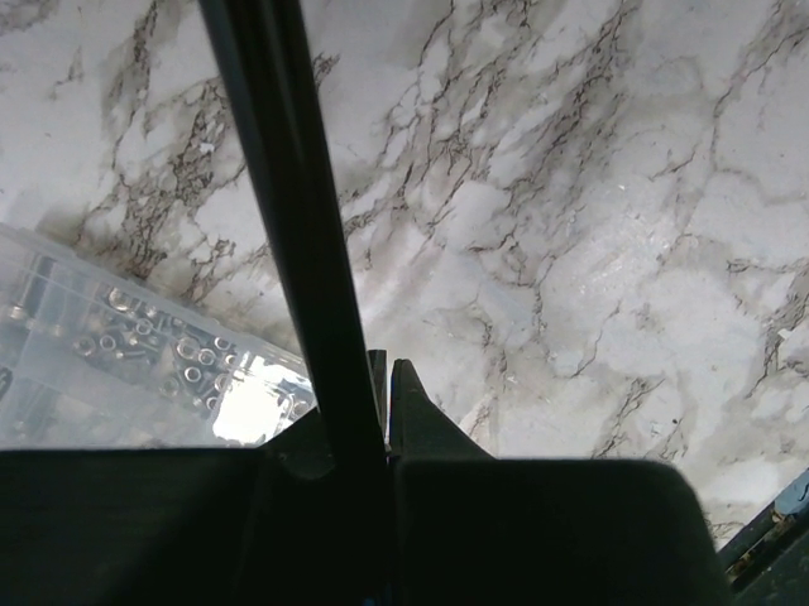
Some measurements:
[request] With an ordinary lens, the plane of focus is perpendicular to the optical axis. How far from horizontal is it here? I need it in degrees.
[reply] 6
